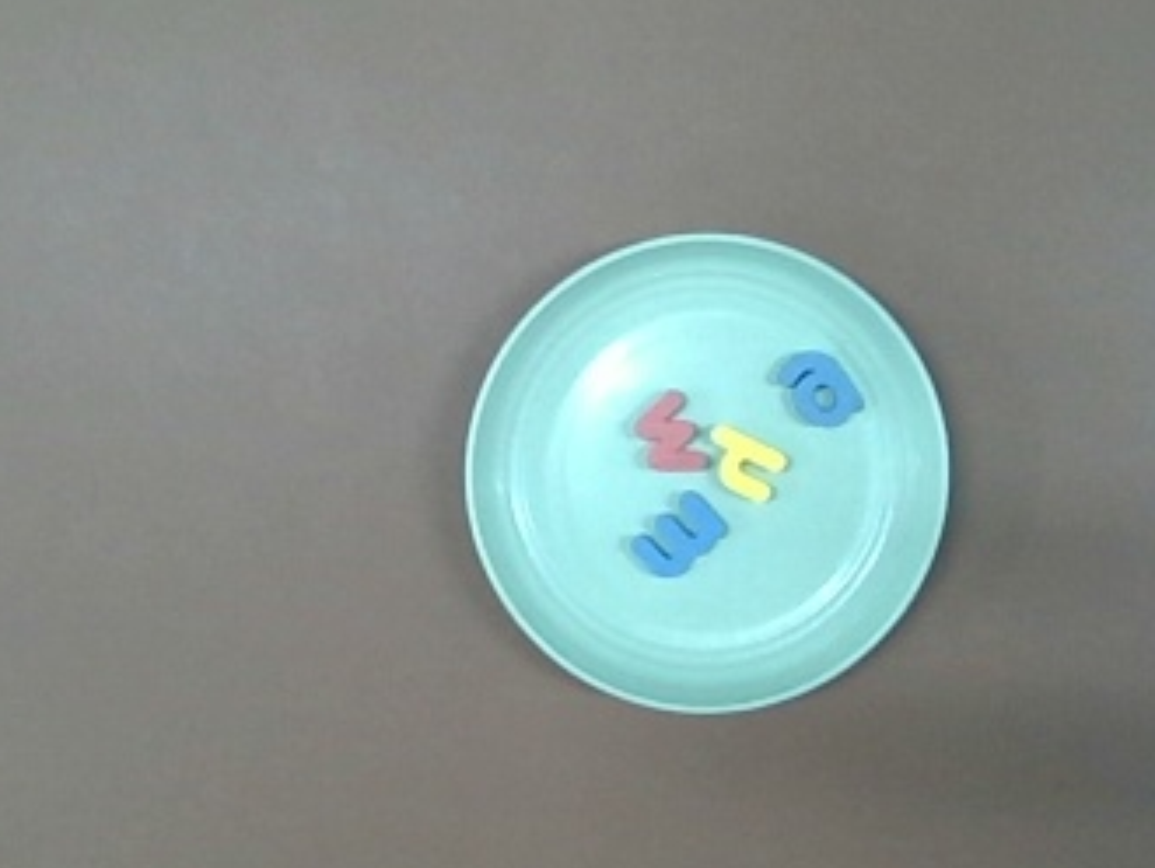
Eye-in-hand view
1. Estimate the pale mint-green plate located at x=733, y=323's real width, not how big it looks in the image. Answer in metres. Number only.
0.199
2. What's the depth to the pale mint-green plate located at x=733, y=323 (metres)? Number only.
0.575
